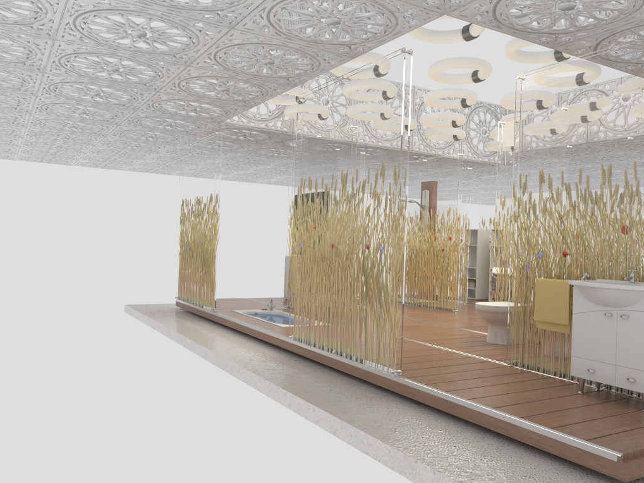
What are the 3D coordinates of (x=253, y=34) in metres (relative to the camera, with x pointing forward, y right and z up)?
(4.78, -0.59, 1.77)

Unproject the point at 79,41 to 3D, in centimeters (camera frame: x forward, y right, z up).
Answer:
(510, -221, 182)

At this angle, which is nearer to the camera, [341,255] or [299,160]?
[341,255]

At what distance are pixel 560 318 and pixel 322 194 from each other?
2.39 meters

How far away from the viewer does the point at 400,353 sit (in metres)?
4.46

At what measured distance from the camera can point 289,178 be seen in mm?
8836

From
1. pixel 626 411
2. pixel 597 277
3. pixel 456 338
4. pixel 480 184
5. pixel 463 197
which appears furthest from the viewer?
pixel 480 184

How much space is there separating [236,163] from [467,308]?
6.02 m

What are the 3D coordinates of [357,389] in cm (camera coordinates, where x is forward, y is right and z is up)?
(463, 29, -123)

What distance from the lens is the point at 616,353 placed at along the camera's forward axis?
3831 millimetres

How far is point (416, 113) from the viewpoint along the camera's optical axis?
34.0 feet

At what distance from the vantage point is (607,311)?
3.89 m

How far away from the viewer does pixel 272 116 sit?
8874mm

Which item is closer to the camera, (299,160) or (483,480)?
(483,480)

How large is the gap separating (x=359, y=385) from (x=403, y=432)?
120 centimetres

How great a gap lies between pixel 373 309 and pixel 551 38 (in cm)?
268

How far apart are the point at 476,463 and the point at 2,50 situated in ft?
18.1

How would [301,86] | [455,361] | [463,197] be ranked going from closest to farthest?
[455,361]
[301,86]
[463,197]

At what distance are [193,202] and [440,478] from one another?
22.4 ft

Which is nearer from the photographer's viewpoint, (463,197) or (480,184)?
(463,197)

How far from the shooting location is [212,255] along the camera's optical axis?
8141 millimetres

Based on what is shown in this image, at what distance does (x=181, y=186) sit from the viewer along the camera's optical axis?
377 inches

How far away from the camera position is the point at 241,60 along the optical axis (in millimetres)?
5469
